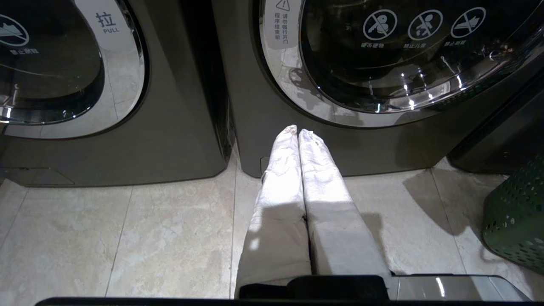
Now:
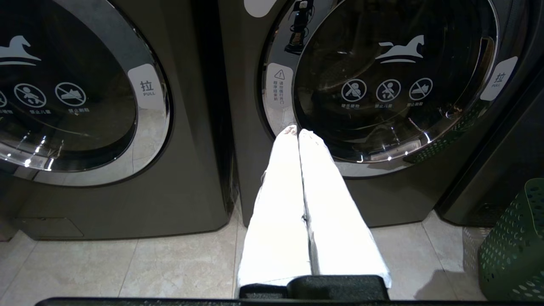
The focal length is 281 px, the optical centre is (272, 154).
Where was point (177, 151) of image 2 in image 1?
[160, 100]
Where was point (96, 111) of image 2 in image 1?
[49, 53]
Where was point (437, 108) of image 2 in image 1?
[480, 47]
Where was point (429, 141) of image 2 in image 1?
[462, 86]
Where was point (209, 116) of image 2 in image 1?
[194, 56]
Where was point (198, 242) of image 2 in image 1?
[195, 189]
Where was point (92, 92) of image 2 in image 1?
[34, 27]
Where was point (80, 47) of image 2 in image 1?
out of view
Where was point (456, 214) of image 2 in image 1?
[469, 161]
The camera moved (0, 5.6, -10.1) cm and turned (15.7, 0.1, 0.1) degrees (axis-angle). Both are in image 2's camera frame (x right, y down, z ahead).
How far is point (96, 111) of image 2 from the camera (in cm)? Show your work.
Match in image 1: (49, 53)
Lens distortion: small
Without the rotation = (49, 53) rotated by (-15.7, -0.1, -0.1) degrees = (61, 134)
Disparity in x = 61 - 96 = -35 px
Pixels from centre = 61 - 272 = -211 px
Depth = (focal length * move right - pixels from centre * move ahead) / disparity = (281 * 0 - (-211) * (-10.1)) / (-35) = (0 - 2131.1) / (-35) = -2131.1 / (-35) = 60.9 cm
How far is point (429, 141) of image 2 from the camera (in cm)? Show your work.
Match in image 1: (462, 86)
Lens distortion: small
Without the rotation = (462, 86) rotated by (-15.7, -0.1, -0.1) degrees = (456, 164)
Disparity in x = 456 - 429 = 27 px
Pixels from centre = 456 - 272 = 184 px
Depth = (focal length * move right - pixels from centre * move ahead) / disparity = (281 * 0 - 184 * (-10.1)) / 27 = (0 - (-1858.4)) / 27 = 1858.4 / 27 = 68.8 cm
